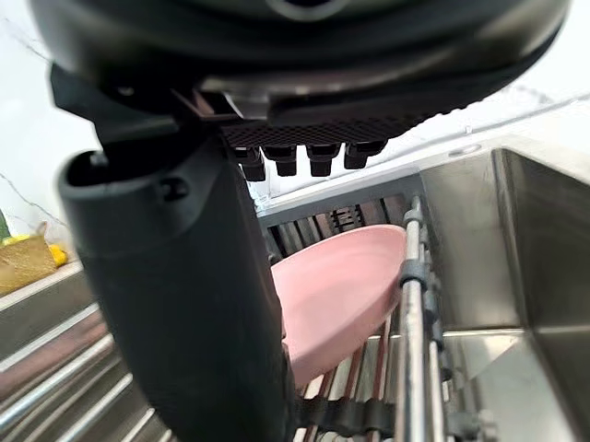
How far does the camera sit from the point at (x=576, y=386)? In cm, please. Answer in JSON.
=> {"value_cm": 20}
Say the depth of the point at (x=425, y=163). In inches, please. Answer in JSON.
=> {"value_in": 11}
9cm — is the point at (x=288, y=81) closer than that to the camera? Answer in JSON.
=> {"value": true}
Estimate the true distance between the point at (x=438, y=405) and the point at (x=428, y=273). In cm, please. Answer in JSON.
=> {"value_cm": 5}
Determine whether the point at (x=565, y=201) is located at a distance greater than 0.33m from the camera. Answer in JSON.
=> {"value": false}
